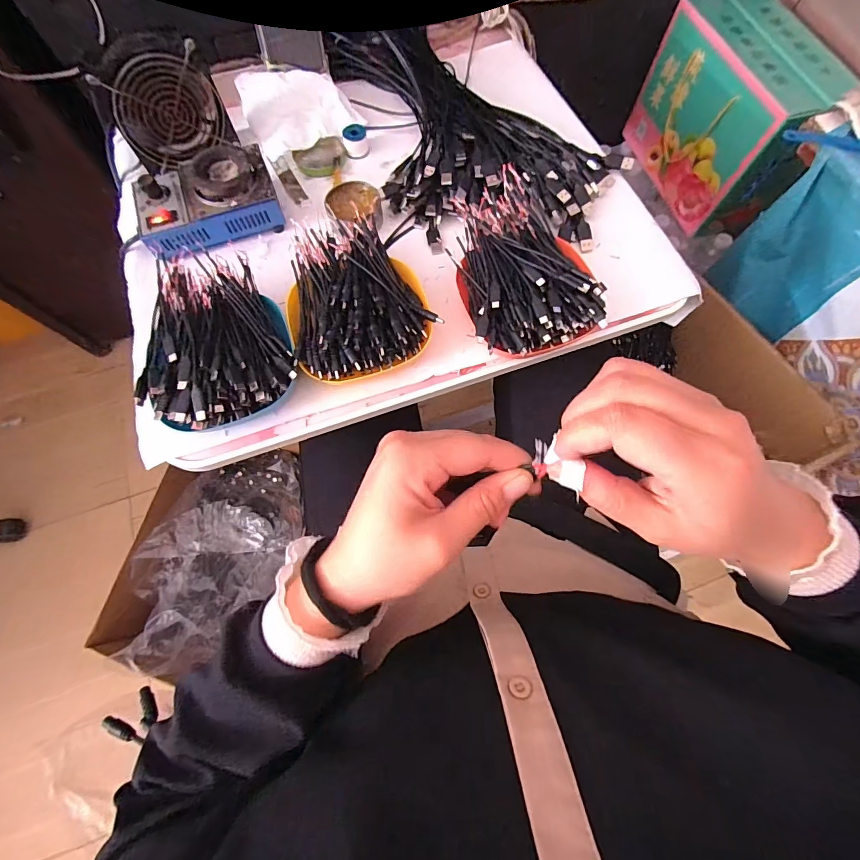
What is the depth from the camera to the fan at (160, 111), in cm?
45.8
